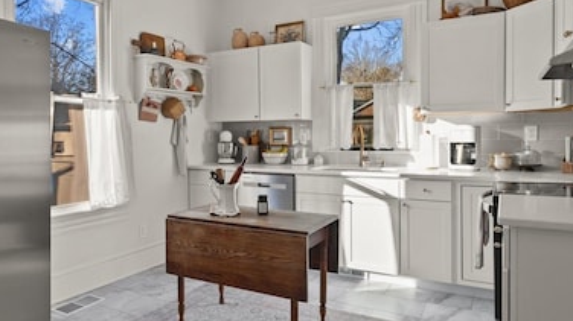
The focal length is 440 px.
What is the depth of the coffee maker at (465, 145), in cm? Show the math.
Edges: (463, 125), (463, 169)
Real span ≈ 36.4 cm
Apparent span = 169 - 125 = 44 px
Depth = focal length · real span / apparent span = 440 · 36.4 / 44 = 364.0 cm
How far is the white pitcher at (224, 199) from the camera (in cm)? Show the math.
Edges: (225, 183), (225, 217)
Real span ≈ 19.8 cm
Apparent span = 217 - 183 = 34 px
Depth = focal length · real span / apparent span = 440 · 19.8 / 34 = 256.2 cm
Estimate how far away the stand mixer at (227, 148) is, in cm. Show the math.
Edges: (226, 130), (226, 163)
Real span ≈ 34.2 cm
Apparent span = 163 - 130 = 33 px
Depth = focal length · real span / apparent span = 440 · 34.2 / 33 = 456.0 cm
